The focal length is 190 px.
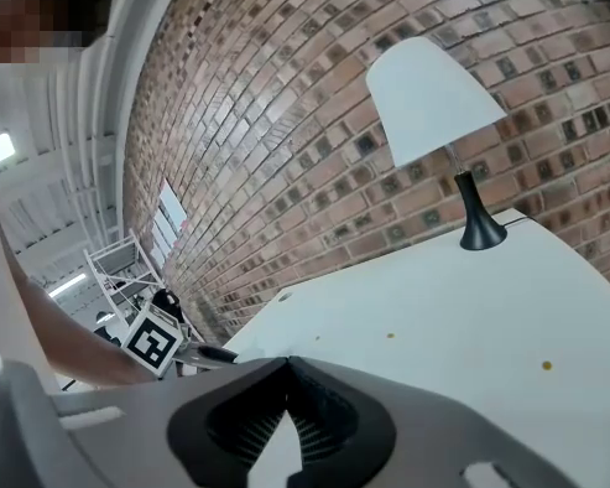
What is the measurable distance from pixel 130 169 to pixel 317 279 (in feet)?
6.170

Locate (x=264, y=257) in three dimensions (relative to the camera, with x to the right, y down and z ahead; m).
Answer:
(-0.175, 0.055, 0.787)

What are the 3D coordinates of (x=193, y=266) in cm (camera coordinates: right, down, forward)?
(-79.7, 15.2, 119.2)

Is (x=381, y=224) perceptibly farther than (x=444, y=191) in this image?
Yes

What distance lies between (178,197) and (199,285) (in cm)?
68.2

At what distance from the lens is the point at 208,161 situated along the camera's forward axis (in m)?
0.731

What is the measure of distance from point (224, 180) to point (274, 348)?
2.215 feet

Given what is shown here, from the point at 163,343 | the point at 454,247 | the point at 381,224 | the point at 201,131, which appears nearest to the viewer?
the point at 163,343

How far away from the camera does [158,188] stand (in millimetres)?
1047

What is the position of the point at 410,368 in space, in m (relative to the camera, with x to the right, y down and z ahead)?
(0.122, 0.136, 0.170)

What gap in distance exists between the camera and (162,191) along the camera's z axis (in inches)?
40.70

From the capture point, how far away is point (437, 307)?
231 millimetres

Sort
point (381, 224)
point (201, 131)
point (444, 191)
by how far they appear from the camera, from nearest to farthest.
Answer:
point (444, 191) < point (381, 224) < point (201, 131)

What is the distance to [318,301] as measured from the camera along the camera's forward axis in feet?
1.574

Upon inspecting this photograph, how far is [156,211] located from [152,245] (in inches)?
23.46

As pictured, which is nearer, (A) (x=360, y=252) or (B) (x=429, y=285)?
(B) (x=429, y=285)

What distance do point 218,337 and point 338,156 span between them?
1.833 m

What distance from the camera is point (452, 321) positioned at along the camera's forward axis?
0.636ft

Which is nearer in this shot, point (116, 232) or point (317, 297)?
point (317, 297)

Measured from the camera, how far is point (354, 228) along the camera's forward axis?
0.550 meters

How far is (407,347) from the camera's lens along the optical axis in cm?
20.1

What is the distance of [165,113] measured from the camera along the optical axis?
0.750m

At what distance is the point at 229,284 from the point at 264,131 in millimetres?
827
